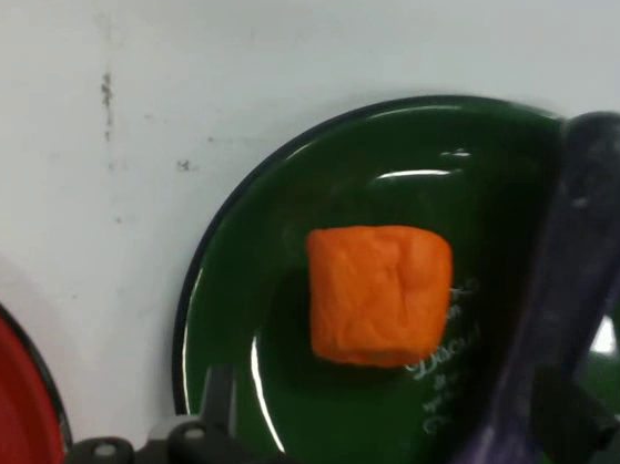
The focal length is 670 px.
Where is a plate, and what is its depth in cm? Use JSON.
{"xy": [458, 167], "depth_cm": 29.9}
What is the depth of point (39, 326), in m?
0.306
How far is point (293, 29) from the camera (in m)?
0.342
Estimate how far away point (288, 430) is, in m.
0.277
